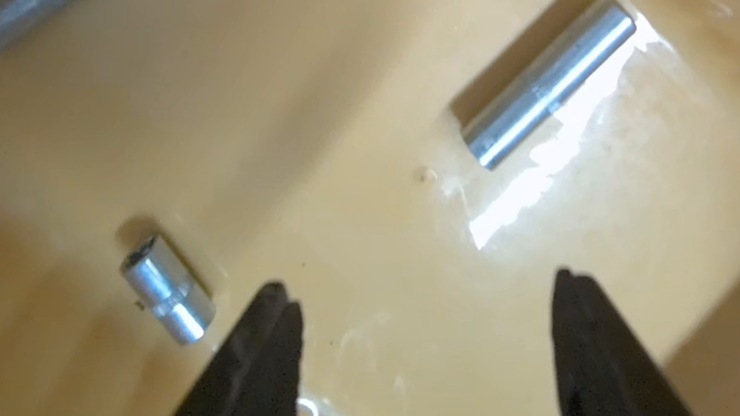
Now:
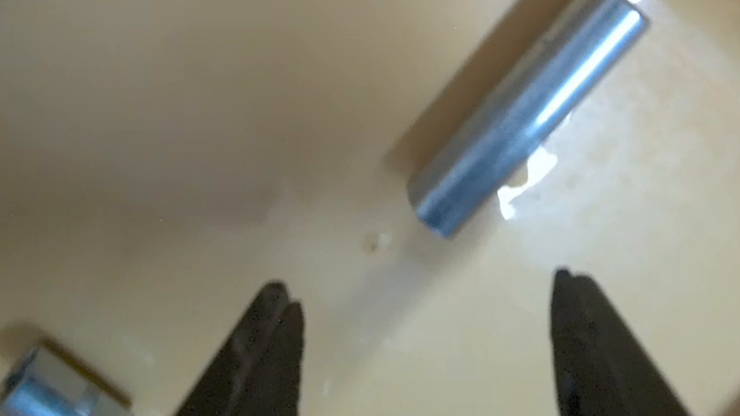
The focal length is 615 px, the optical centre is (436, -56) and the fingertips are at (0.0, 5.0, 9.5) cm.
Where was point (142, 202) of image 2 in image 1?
[259, 124]
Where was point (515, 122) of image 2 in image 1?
[539, 96]
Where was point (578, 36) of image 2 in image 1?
[586, 37]
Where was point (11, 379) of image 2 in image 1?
[134, 256]
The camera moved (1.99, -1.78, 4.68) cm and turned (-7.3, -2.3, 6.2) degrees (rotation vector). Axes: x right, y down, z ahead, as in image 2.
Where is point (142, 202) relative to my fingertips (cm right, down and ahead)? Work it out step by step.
Match in image 1: (259, 124)
Lens distortion: small
Without the rotation = (259, 124) rotated by (7.3, 2.3, -6.2) degrees = (306, 56)
Shift in x = 306 - 142 = 164 px
Pixels from centre = 306 - 436 = -130 px
Depth = (focal length × move right - pixels from centre × move ahead) / shift = (615 × 1.99 - (-130) × 4.68) / 164 = (1223.85 - (-608.4)) / 164 = 1832.25 / 164 = 11.2 cm
Right of the camera ≈ -5.3 cm
Down from the camera ≈ 4.4 cm
Offset = (right, down, depth) - fingertips = (-5.3, 4.4, 11.2) - (0.0, 5.0, 9.5) = (-5.3, -0.6, 1.7) cm
Would the fingertips close on that exact spot? no
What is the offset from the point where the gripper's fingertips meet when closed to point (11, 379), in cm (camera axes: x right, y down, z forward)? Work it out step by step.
Match in image 1: (134, 256)
Lens distortion: small
Without the rotation = (134, 256) rotated by (7.3, 2.3, -6.2) degrees = (208, 185)
Shift in x = 208 - 11 = 197 px
Pixels from centre = 208 - 436 = -228 px
Depth = (focal length × move right - pixels from centre × move ahead) / shift = (615 × 1.99 - (-228) × 4.68) / 197 = (1223.85 - (-1067.04)) / 197 = 2290.89 / 197 = 11.6 cm
Right of the camera ≈ -8.0 cm
Down from the camera ≈ 7.7 cm
Offset = (right, down, depth) - fingertips = (-8.0, 7.7, 11.6) - (0.0, 5.0, 9.5) = (-8.0, 2.7, 2.1) cm
Would the fingertips close on that exact spot? no
